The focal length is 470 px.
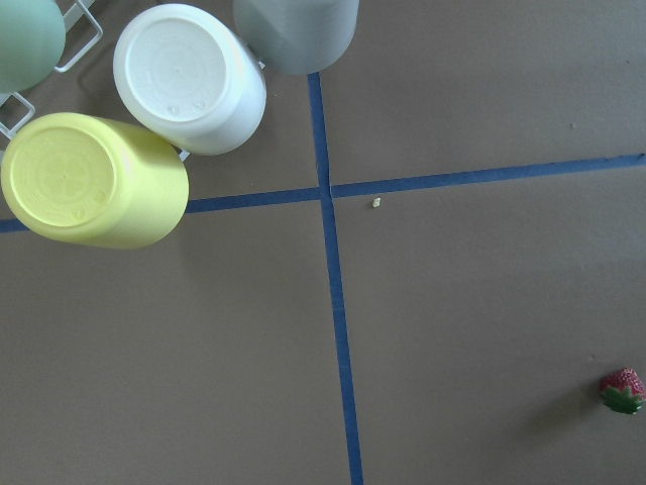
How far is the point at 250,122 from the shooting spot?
25.6 centimetres

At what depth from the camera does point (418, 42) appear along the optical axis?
1.202 ft

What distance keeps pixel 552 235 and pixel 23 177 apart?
0.363m

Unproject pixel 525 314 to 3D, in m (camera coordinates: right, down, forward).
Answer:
(0.164, 0.057, 0.382)

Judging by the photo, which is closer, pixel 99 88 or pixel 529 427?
pixel 99 88

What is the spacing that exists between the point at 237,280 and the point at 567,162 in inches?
11.05

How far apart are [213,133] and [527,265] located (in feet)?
0.909

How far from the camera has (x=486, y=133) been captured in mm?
373

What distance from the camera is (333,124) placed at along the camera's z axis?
364 millimetres

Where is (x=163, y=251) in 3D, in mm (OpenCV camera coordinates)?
(-123, 4, 359)

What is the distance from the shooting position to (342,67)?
0.363 metres

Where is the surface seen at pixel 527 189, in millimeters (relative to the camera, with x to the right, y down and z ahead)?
(164, -45, 378)

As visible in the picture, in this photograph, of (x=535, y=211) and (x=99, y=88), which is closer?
(x=99, y=88)

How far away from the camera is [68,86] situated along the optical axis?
346 mm

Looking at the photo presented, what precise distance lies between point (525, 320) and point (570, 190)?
0.112 meters

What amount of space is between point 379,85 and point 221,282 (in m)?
0.196

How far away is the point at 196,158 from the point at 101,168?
16.0 cm

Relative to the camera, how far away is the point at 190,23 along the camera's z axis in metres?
0.200

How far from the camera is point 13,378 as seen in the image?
1.163 ft

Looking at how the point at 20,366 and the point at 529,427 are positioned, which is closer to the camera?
the point at 20,366

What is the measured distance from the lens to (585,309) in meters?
0.385
